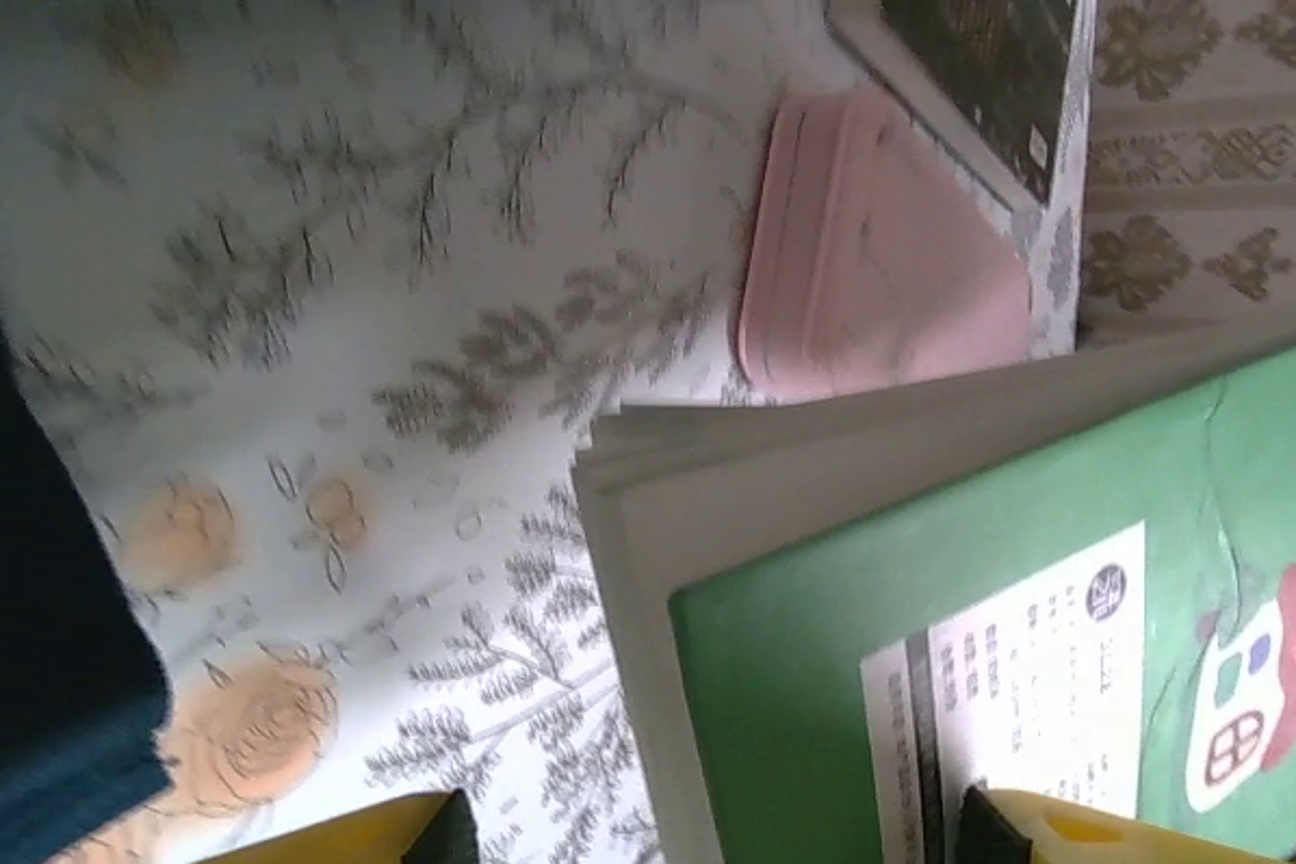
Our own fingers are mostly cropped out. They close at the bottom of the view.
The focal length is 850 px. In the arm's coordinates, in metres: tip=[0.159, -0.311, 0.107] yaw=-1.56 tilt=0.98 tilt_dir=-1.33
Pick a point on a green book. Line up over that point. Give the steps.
Green book: at (932, 717)
Where the gripper would land: (717, 829)
Error right in the picture ≈ 0.008 m
Error up in the picture ≈ 0.016 m
Picture right, in the arm's axes = (cos(yaw), sin(yaw)) = (cos(-1.56), sin(-1.56)) = (0.011, -1.000)
Picture up, in the arm's axes = (-sin(yaw), cos(yaw)) = (1.000, 0.011)
Move = error right · picture right + error up · picture up = 0.008 · (0.011, -1.000) + 0.016 · (1.000, 0.011) = (0.016, -0.008) m
New position = tip + move = (0.159, -0.311) + (0.016, -0.008) = (0.175, -0.319) m
Distance to move = √(0.016² + (-0.008)²) = 0.018 m
Lined up already (within 0.02 m)? 0.018 < 0.02, so yes
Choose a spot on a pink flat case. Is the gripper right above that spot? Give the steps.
Pink flat case: at (889, 260)
Where the gripper would land: (717, 829)
Error right in the picture ≈ 0.184 m
Error up in the picture ≈ 0.067 m
Picture right, in the arm's axes = (cos(yaw), sin(yaw)) = (cos(-1.56), sin(-1.56)) = (0.011, -1.000)
Picture up, in the arm's axes = (-sin(yaw), cos(yaw)) = (1.000, 0.011)
Move = error right · picture right + error up · picture up = 0.184 · (0.011, -1.000) + 0.067 · (1.000, 0.011) = (0.069, -0.183) m
New position = tip + move = (0.159, -0.311) + (0.069, -0.183) = (0.228, -0.494) m
Distance to move = √(0.069² + (-0.183)²) = 0.196 m
Lined up (within 0.02 m)? 0.196 ≥ 0.02, so no
